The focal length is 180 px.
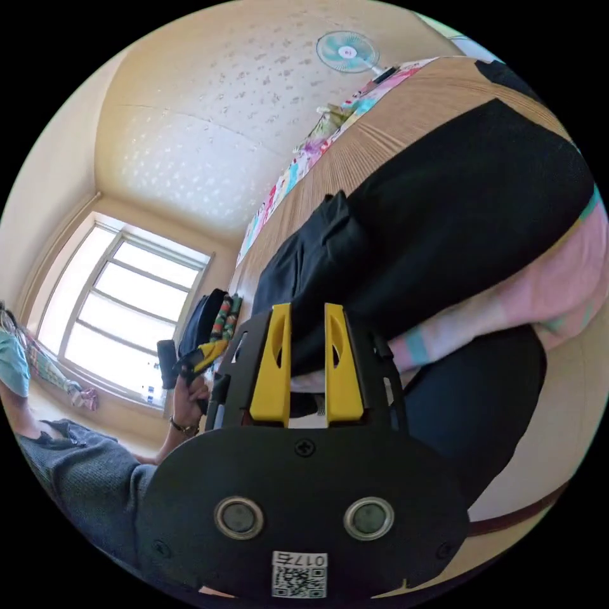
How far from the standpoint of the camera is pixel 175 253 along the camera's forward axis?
1.740 m

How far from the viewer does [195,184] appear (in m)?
1.287

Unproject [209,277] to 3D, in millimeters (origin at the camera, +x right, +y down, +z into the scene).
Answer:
(-1061, -360, 1757)

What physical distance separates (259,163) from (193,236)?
3.810 feet

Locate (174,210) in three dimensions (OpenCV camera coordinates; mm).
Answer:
(-1517, -1151, 1515)

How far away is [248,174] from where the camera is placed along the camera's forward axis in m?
1.256

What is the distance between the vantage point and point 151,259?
1.586 m

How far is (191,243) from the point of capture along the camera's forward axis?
1.728m

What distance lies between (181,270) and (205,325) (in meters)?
1.631

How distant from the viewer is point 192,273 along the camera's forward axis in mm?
1870

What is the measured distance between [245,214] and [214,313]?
4.576ft

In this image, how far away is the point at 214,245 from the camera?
187.5cm

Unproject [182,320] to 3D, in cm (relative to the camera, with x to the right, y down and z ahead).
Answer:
(-125.4, 9.6, 154.9)

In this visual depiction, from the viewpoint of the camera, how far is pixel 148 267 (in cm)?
154.0

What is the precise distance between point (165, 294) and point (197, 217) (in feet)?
3.085

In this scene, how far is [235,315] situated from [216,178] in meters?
1.464

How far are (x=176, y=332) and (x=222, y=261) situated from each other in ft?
3.062

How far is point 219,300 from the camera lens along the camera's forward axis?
754 millimetres
